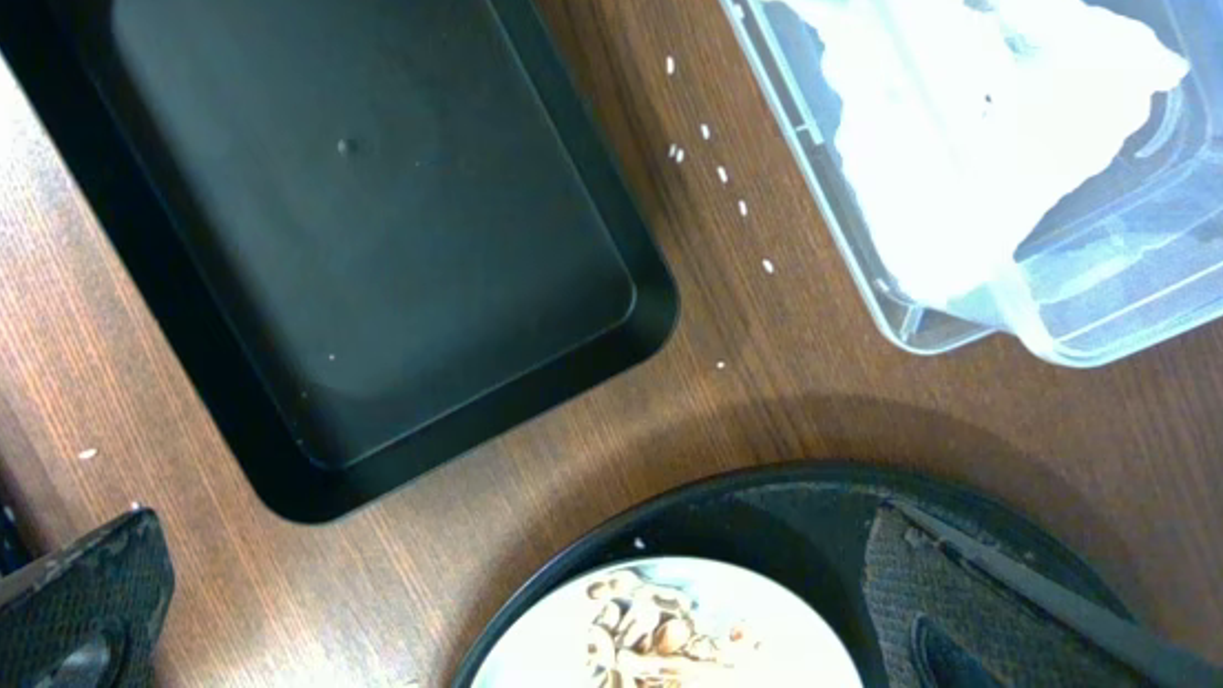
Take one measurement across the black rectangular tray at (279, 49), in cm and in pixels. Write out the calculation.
Real size ~ 19.5 cm
Edges: (110, 233), (534, 13)
Size in pixels = sqrt((534 - 110)**2 + (233 - 13)**2) = 478 px
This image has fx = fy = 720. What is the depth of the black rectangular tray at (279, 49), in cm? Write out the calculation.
Depth = focal length * real size / size in pixels = 720 * 19.5 / 478 = 29.4 cm
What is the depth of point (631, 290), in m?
0.32
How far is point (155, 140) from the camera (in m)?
0.31
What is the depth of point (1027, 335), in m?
0.23
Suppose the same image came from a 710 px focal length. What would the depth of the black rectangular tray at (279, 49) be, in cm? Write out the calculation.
Depth = focal length * real size / size in pixels = 710 * 19.5 / 478 = 29.0 cm
